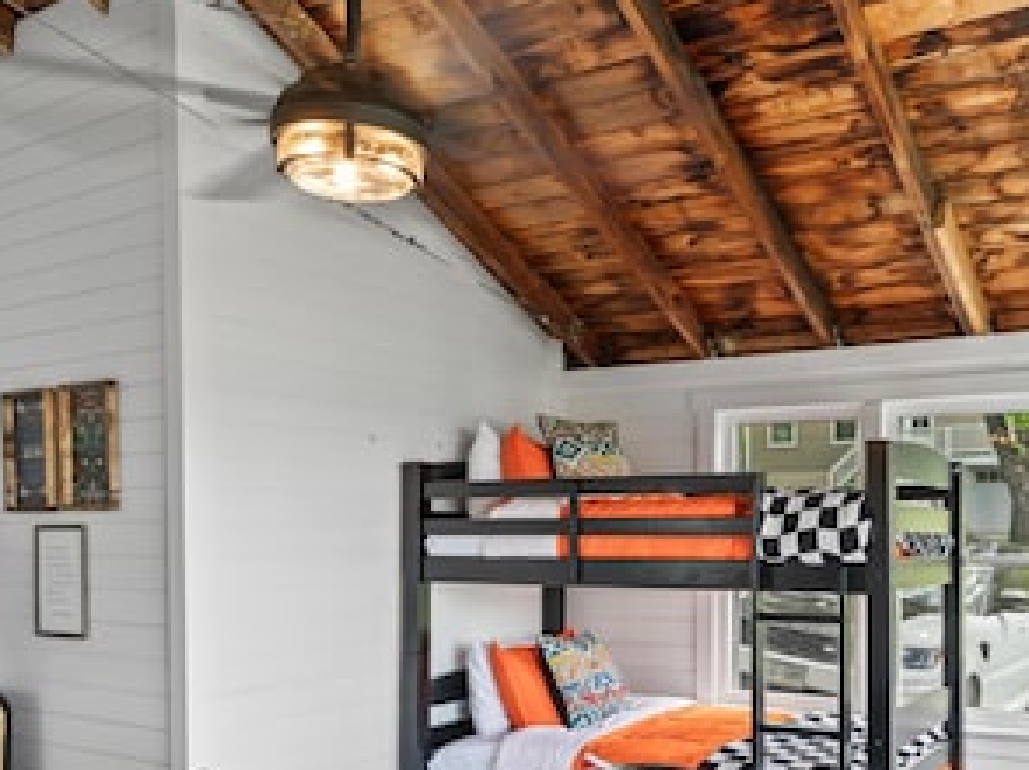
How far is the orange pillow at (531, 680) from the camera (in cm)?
455.9
